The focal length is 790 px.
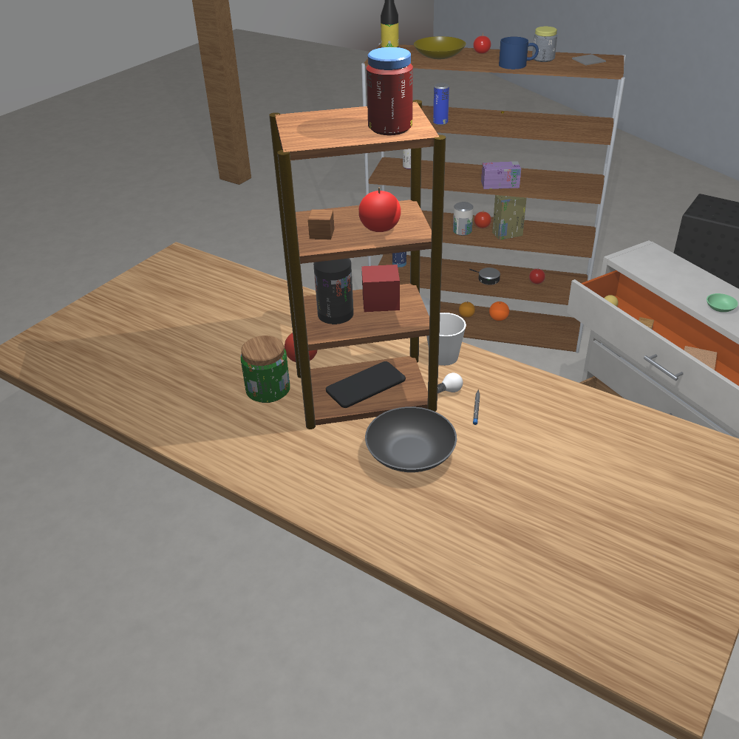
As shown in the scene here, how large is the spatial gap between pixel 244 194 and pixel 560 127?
212.9 centimetres

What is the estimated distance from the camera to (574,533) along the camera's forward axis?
1261 mm

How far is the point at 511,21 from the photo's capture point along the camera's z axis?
551.9cm

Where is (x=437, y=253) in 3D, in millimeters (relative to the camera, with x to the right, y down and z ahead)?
(110, -190, 1288)

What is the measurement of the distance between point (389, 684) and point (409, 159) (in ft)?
6.160

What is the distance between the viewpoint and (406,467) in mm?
1382

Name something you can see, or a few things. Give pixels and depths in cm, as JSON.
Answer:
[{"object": "cube", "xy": [321, 224], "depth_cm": 128.1}, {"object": "phone", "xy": [365, 384], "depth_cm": 153.7}]

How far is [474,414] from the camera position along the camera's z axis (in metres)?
1.481

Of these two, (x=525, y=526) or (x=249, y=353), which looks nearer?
(x=525, y=526)

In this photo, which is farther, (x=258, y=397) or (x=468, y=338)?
(x=468, y=338)

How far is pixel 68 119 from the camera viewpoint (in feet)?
17.686

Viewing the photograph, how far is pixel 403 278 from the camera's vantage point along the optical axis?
3.222 meters

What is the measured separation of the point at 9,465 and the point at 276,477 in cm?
175.1

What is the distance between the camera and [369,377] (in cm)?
155.3

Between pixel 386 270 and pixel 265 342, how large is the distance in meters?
0.276

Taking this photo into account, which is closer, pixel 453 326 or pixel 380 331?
pixel 380 331

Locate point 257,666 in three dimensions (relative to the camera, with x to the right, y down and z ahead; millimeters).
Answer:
(-299, 795, 2109)

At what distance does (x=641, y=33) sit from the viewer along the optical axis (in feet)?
15.064
